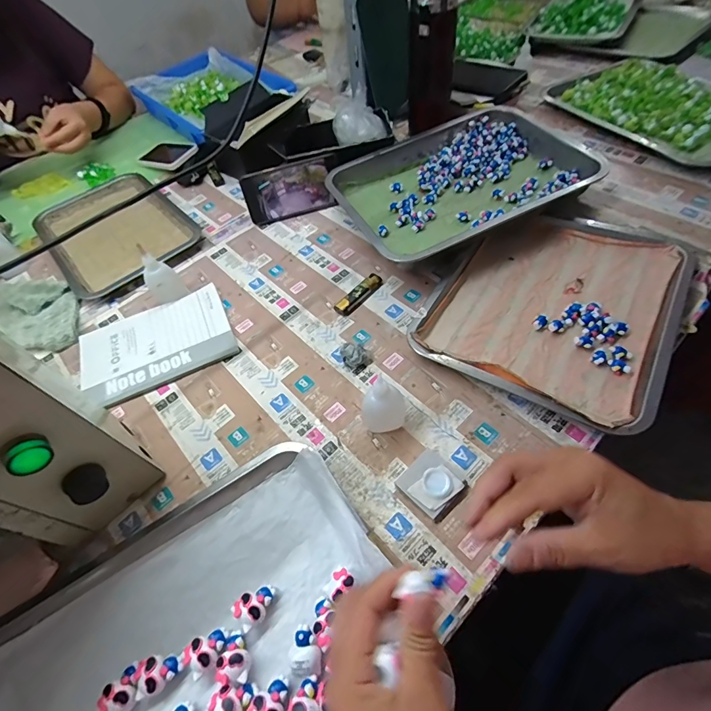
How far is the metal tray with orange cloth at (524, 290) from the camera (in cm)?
49.1
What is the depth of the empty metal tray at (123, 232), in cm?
70.8
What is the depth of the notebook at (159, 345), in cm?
53.2
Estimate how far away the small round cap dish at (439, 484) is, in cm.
37.9
